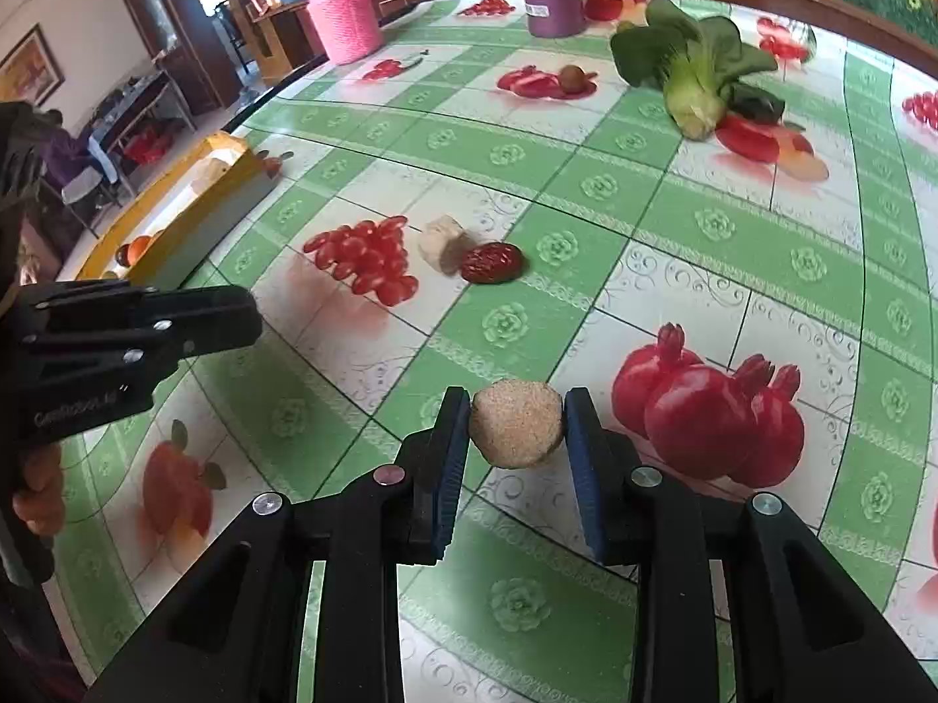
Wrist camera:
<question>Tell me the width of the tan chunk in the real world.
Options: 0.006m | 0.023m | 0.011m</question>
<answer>0.023m</answer>
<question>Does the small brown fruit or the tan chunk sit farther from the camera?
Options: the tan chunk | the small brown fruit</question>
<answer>the small brown fruit</answer>
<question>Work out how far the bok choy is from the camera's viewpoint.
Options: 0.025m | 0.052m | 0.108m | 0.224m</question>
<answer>0.224m</answer>
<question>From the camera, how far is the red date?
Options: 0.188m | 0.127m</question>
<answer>0.188m</answer>
